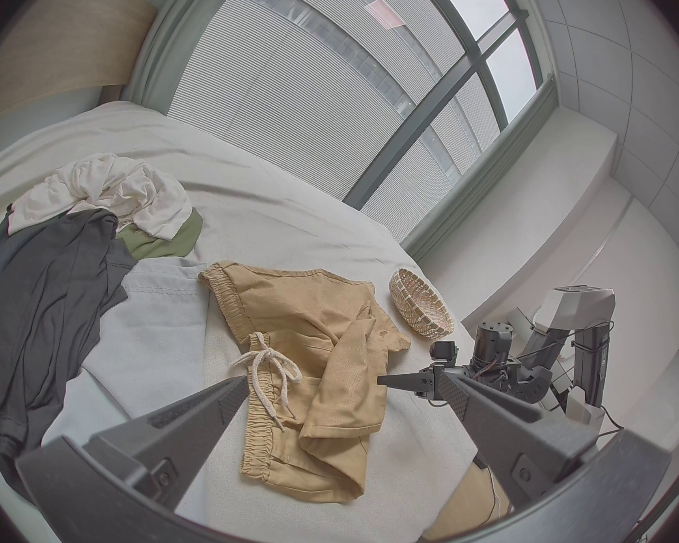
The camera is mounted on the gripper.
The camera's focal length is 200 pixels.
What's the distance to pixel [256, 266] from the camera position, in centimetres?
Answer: About 38.3 cm
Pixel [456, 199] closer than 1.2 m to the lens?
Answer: No
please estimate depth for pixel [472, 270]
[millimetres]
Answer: About 1779 mm
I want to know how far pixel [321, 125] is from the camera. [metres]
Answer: About 1.102 m
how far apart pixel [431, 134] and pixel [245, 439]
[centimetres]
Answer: About 183.0 cm
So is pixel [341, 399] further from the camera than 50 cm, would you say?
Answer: No
